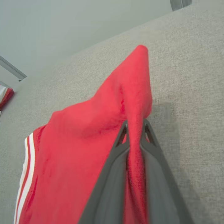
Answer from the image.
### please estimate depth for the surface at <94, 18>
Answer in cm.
Roughly 65.3 cm from the viewpoint.

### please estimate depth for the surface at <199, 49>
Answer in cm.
Roughly 18.8 cm from the viewpoint.

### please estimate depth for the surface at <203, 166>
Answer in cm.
Roughly 12.3 cm from the viewpoint.

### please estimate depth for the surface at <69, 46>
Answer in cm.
Roughly 80.4 cm from the viewpoint.

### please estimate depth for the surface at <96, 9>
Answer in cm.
Roughly 62.1 cm from the viewpoint.

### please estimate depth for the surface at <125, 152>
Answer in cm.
Roughly 7.7 cm from the viewpoint.

